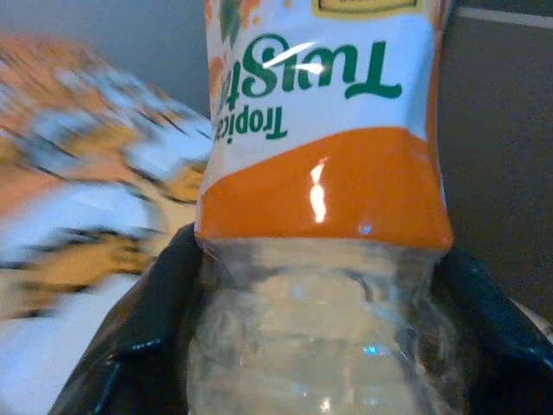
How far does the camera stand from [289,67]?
2.66 inches

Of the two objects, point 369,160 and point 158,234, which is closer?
point 369,160

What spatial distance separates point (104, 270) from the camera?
27.0 centimetres

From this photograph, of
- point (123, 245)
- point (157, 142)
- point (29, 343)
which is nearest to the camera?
point (29, 343)

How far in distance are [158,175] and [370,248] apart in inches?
14.75

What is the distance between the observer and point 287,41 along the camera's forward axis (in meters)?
0.068

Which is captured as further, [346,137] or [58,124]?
[58,124]

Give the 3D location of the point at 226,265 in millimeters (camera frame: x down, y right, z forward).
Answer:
(12, -10, 70)

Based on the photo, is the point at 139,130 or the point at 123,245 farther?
the point at 139,130

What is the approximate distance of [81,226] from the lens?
306mm

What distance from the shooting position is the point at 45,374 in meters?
0.200

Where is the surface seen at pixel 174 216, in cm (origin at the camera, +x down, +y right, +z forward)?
(0.9, -10.1, 34.2)

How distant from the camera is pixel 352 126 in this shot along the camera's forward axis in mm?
63

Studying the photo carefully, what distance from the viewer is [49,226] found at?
299 millimetres

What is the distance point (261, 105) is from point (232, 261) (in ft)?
0.102

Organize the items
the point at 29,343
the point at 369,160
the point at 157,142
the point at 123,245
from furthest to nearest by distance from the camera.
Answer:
1. the point at 157,142
2. the point at 123,245
3. the point at 29,343
4. the point at 369,160

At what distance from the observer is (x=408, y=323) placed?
6.8cm

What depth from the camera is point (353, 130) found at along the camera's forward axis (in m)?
0.062

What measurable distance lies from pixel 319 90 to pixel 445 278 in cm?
4.5

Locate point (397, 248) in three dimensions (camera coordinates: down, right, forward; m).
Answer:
(0.007, 0.021, 0.063)

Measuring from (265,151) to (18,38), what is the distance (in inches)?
40.39

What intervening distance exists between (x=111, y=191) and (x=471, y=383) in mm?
362
